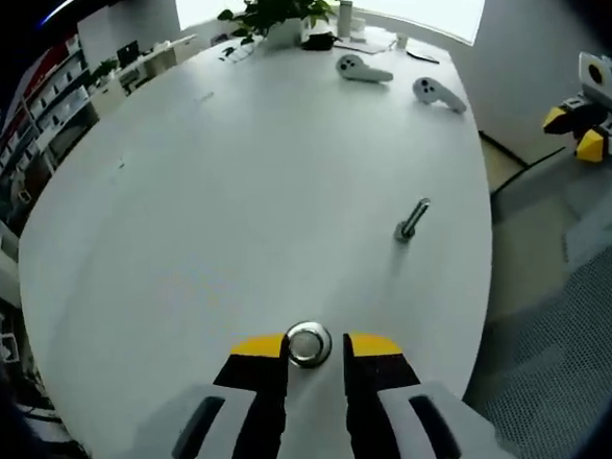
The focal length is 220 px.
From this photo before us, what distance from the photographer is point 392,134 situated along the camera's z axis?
303 millimetres

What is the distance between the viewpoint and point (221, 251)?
20.9 cm

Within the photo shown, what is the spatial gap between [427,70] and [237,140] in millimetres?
718

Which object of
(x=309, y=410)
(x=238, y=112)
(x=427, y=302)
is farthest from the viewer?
(x=238, y=112)

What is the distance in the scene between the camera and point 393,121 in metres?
0.322

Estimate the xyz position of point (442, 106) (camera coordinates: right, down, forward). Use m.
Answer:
(0.308, -0.283, 0.375)

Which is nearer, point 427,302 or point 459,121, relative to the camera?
point 427,302

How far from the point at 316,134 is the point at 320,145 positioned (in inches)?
1.12

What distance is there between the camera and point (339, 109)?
339mm

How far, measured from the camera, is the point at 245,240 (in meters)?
0.215

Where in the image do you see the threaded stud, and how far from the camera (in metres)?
(412, 219), 0.180 metres

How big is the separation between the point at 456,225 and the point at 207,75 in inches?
28.04

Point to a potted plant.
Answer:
[277,8]

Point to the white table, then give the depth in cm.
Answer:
(225, 212), 23.3 cm

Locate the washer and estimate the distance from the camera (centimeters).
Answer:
(308, 343), 16.1 centimeters

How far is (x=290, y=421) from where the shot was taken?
13.0 cm

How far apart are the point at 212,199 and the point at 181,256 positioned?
75 mm

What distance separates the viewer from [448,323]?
0.542 feet

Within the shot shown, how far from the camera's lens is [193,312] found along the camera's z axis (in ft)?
0.586

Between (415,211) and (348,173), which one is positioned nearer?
(415,211)

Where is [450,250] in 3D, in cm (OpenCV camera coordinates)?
(15.8, 2.2, 20.3)
